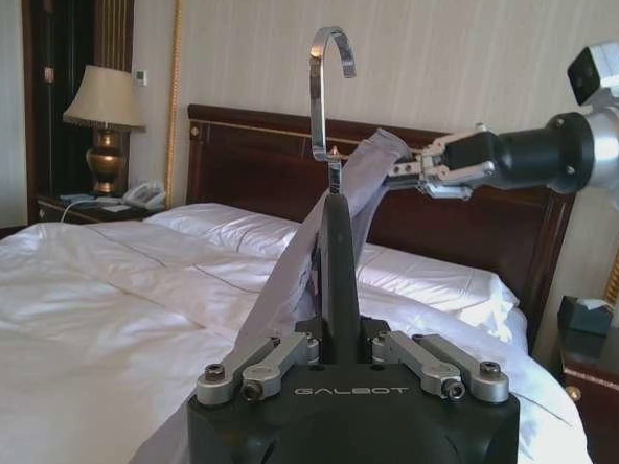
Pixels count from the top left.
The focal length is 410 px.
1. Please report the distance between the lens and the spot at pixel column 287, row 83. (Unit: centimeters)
210.1 cm
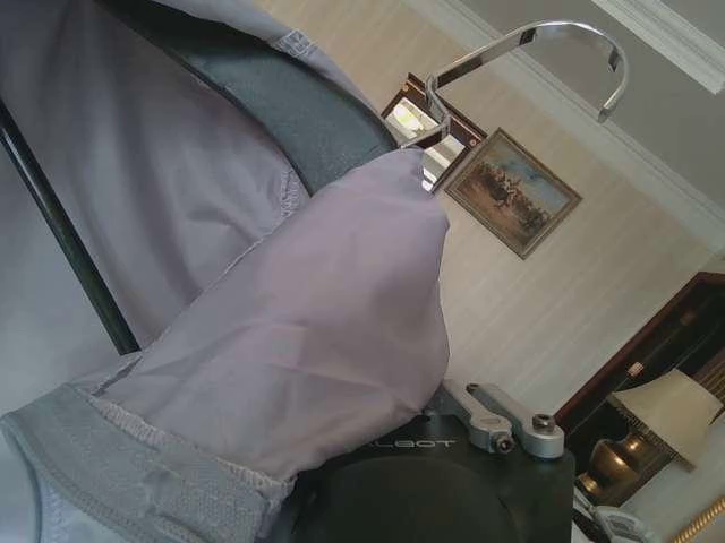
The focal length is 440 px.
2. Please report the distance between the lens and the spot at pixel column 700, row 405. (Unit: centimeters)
192.9 cm
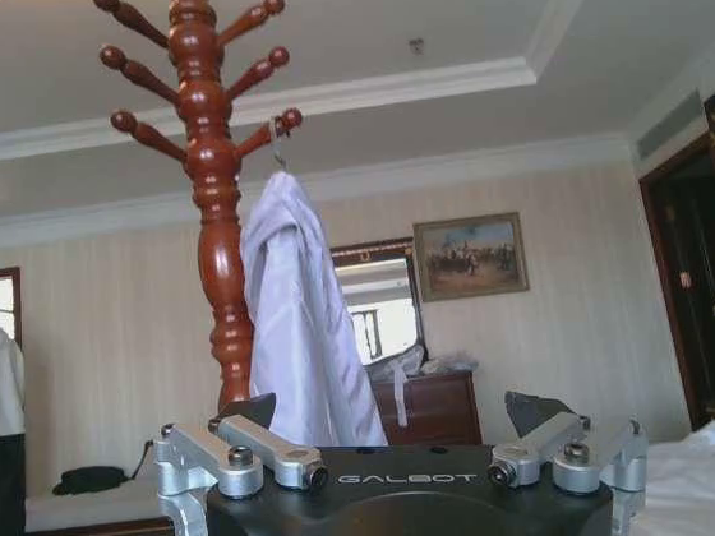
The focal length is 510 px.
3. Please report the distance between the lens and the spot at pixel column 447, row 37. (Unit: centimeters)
271.0 cm
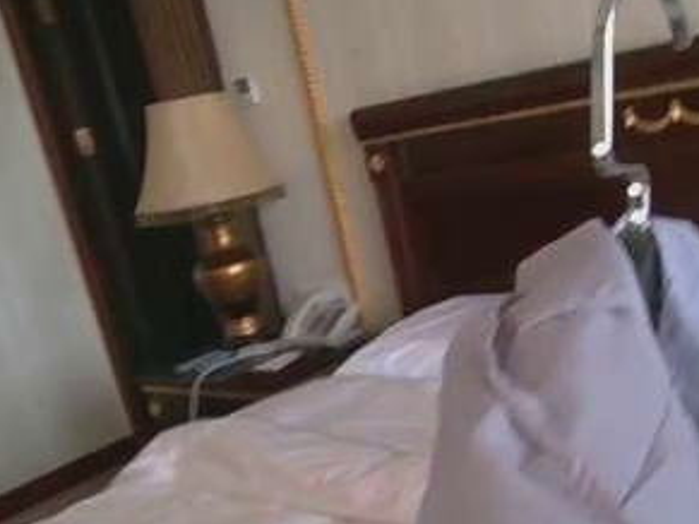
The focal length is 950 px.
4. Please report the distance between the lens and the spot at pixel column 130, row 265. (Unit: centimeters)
405.7 cm
